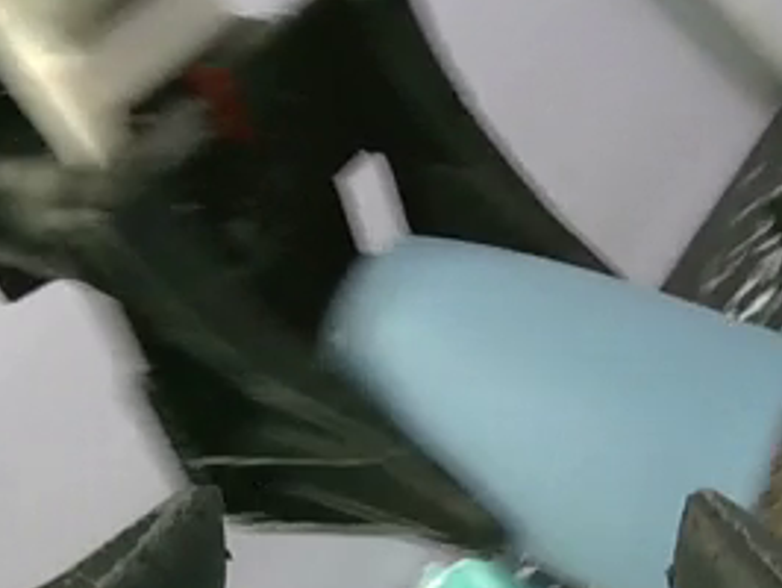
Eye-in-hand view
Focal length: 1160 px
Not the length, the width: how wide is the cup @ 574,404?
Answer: about 6.2cm
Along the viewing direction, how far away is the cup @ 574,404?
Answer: about 25.2cm
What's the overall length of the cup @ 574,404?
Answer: about 10.8cm
